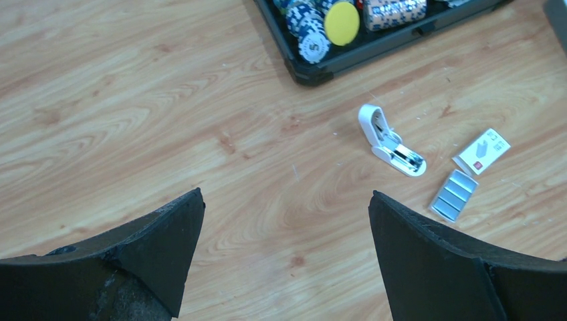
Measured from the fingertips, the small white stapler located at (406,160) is 23.7 cm away.
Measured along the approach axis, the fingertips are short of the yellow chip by 27.9 cm.
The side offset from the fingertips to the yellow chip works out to 6.5 cm to the right.
